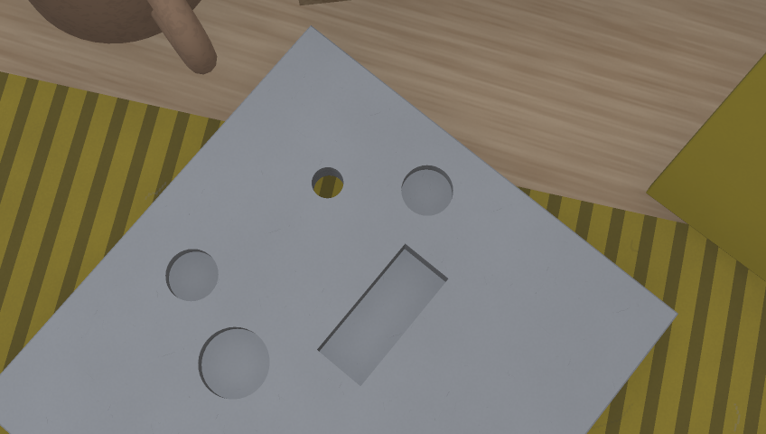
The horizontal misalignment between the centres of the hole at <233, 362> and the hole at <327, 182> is 6.7 centimeters.
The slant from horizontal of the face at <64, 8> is 90 degrees.
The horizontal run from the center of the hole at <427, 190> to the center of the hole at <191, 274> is 8.3 centimeters.
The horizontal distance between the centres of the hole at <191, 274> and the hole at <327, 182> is 5.4 centimeters.
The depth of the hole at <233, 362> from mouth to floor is 0.7 centimeters.
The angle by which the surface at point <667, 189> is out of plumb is 33 degrees.
